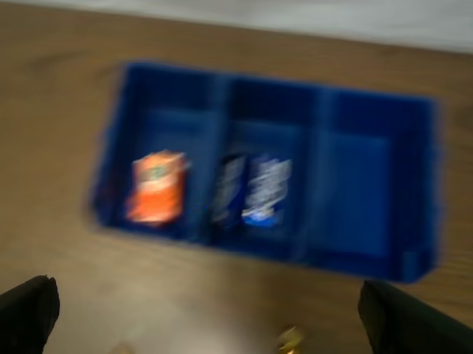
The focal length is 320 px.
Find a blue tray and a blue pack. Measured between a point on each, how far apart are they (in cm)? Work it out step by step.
Blue tray: at (355, 136), depth ≈ 36.6 cm
Blue pack: at (269, 168), depth ≈ 33.5 cm
Difference across the image ≈ 11.0 cm
Depth difference = 36.6 − 33.5 = 3.1 cm
Total distance = √(difference across the image² + depth difference²) = √(11.0² + 3.1²) = 11.4 cm
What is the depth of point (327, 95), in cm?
29.9
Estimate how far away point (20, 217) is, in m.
0.36
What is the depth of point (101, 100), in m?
0.40
